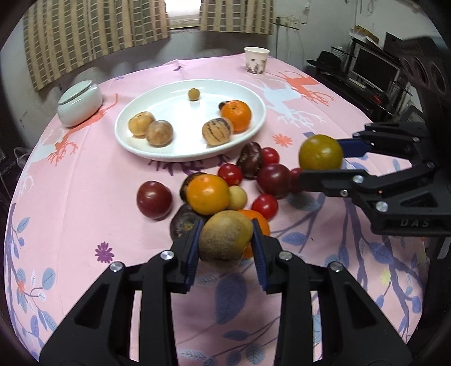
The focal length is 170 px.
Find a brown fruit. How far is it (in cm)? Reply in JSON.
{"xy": [225, 238], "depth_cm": 8.9}
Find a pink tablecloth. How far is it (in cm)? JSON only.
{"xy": [84, 197], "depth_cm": 18.4}
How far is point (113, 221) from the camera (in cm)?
17.0
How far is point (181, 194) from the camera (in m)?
0.18
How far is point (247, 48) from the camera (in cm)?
39.9
